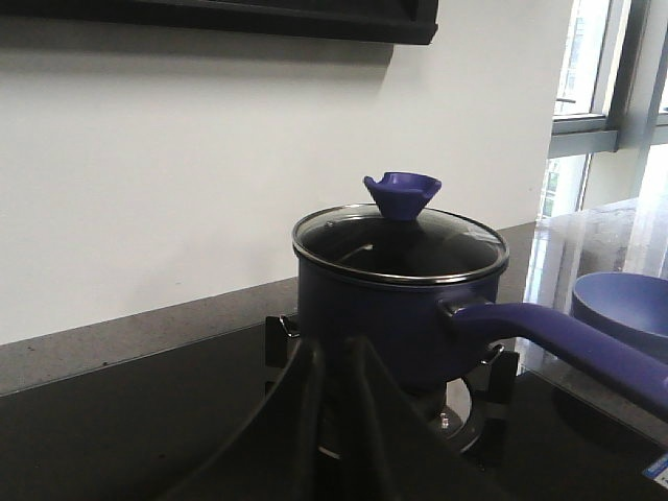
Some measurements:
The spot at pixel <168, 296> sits 58cm from the camera.
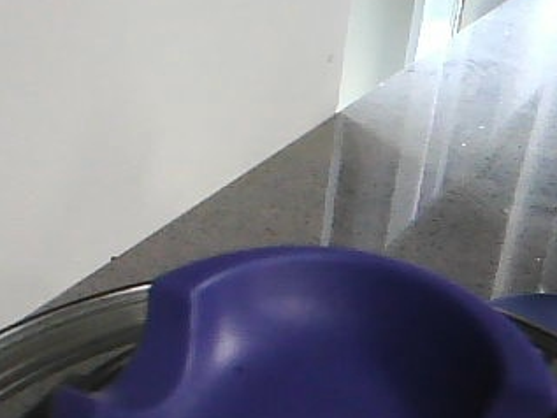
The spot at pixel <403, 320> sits 12cm from the camera.
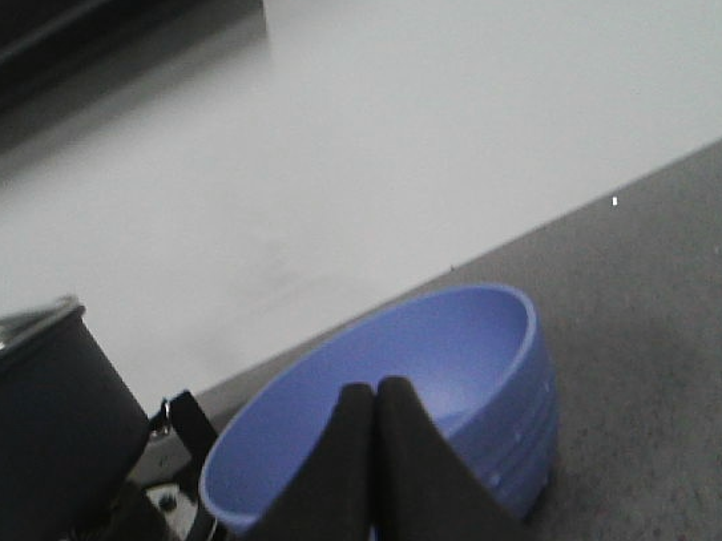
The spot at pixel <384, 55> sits 56cm from the camera.
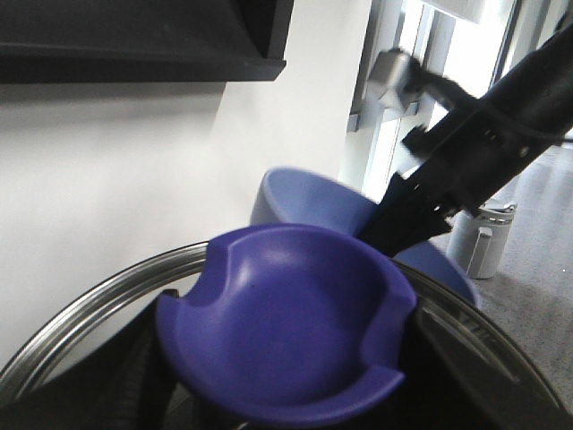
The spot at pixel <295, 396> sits 9cm from the camera.
